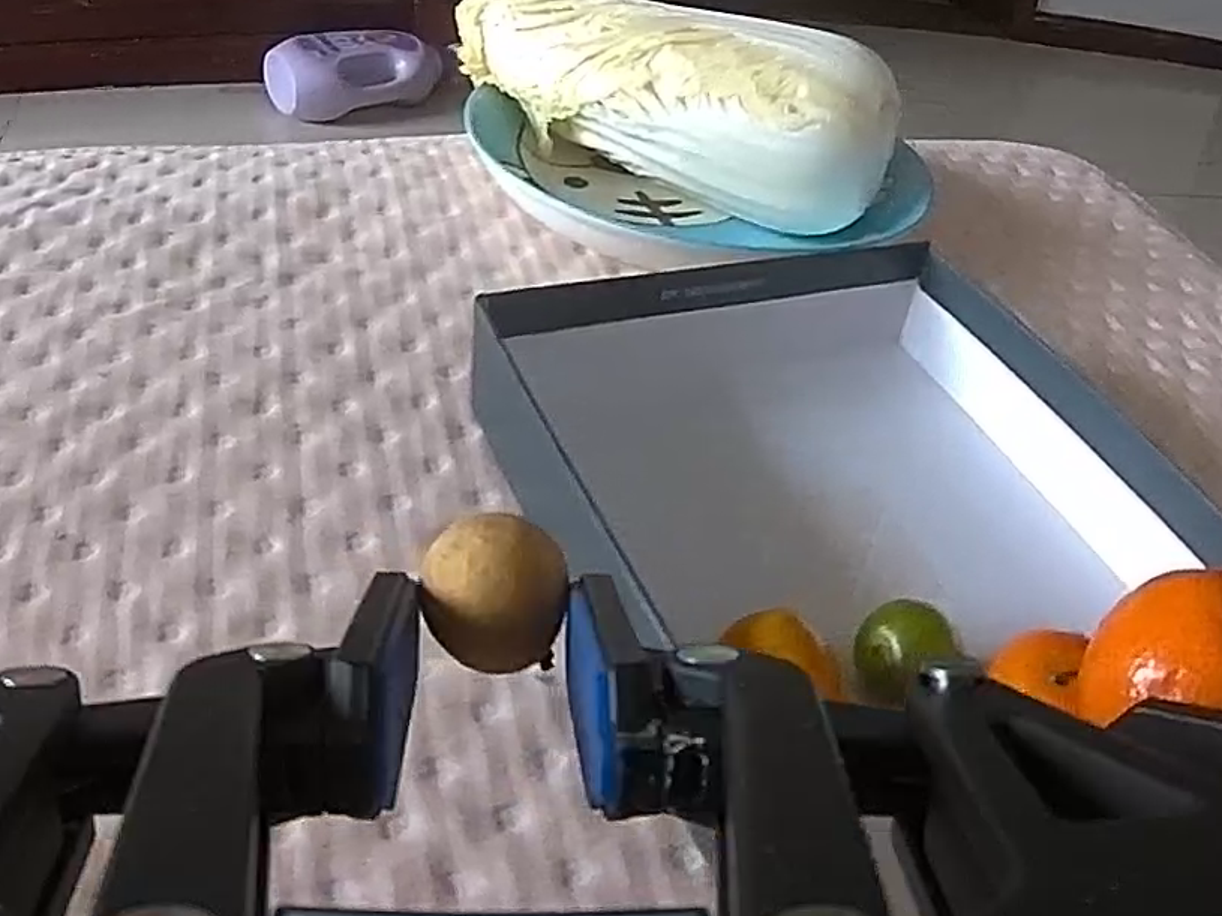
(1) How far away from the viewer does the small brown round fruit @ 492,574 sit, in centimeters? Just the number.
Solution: 15.1
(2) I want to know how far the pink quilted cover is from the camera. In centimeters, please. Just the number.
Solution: 33.7
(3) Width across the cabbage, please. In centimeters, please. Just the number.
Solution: 7.2
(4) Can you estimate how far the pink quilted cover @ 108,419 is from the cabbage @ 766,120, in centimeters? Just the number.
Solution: 26.6
